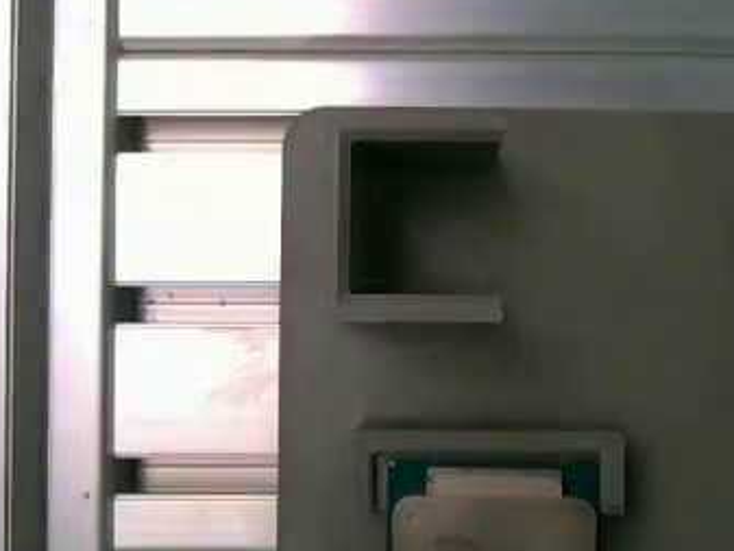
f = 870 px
- How far apart, point to point, are the point at 282,268 and the point at 454,33?
A) 7 cm
B) 3 cm
C) 15 cm
D) 1 cm
- A) 7 cm
- how far away is the point at 245,216 from the camera in this shot
A) 39 cm
B) 21 cm
- B) 21 cm
- How far is the point at 290,105 from where the picture was taken?
A) 10 cm
B) 44 cm
C) 21 cm
- C) 21 cm
- How far is it from the point at 245,216 over to the point at 399,168?
A) 4 cm
B) 6 cm
- A) 4 cm
